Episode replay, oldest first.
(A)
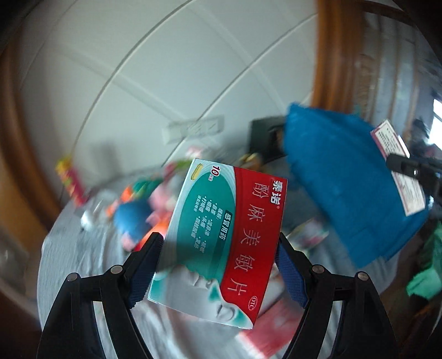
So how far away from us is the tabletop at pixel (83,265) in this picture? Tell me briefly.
That's 34.4cm.
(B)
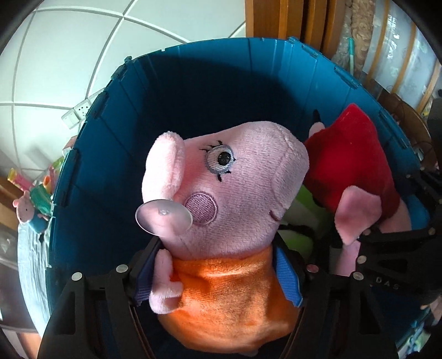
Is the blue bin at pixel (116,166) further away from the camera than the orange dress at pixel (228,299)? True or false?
true
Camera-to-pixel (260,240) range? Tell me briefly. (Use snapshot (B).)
Around 8.9cm.
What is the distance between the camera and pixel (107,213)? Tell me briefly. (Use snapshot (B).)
Somewhere near 16.3cm.
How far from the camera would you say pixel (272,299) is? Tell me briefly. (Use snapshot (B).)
Looks like 8.8cm.
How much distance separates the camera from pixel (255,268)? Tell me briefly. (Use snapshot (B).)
Looks like 9.0cm.
